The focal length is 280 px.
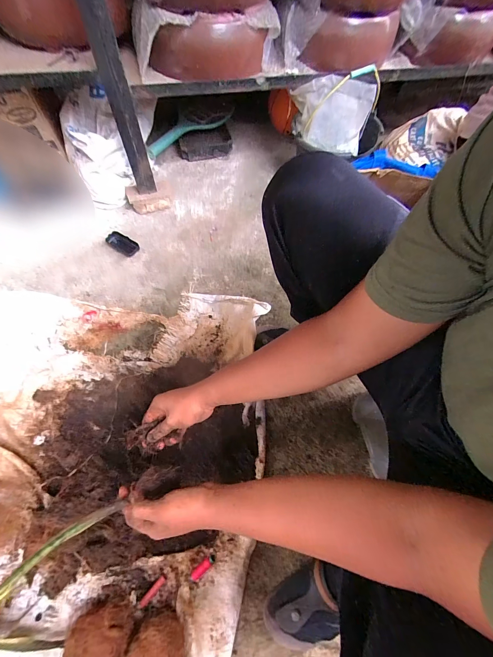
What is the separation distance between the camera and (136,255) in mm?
874

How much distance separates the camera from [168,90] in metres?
0.71

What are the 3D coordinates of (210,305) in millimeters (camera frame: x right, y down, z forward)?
(-102, -65, 798)

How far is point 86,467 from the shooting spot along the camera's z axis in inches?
24.33

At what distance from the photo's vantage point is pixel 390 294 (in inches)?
11.98

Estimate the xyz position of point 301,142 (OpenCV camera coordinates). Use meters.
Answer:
(0.163, -0.549, 0.840)

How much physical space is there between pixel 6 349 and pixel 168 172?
77.1 centimetres

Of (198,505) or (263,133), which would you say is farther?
(263,133)

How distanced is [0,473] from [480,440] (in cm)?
84.7

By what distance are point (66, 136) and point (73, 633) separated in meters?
1.16

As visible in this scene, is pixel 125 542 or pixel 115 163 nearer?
pixel 125 542

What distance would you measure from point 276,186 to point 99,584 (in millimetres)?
762

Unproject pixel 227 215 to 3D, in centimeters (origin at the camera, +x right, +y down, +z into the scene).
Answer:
(-6.3, -37.9, 95.4)

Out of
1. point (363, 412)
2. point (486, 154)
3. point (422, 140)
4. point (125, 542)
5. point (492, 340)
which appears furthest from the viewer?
point (422, 140)

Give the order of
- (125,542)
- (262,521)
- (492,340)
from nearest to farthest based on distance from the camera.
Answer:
(492,340)
(262,521)
(125,542)

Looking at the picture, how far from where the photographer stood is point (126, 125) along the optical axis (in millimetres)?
747

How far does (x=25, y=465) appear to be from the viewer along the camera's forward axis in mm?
606

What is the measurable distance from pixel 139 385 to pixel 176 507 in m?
0.37

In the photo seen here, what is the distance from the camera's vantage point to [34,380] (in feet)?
2.31

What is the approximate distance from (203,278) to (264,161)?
56.9 centimetres

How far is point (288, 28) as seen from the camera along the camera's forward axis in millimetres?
703

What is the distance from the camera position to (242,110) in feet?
3.49

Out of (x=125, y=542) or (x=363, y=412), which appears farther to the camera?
(x=363, y=412)
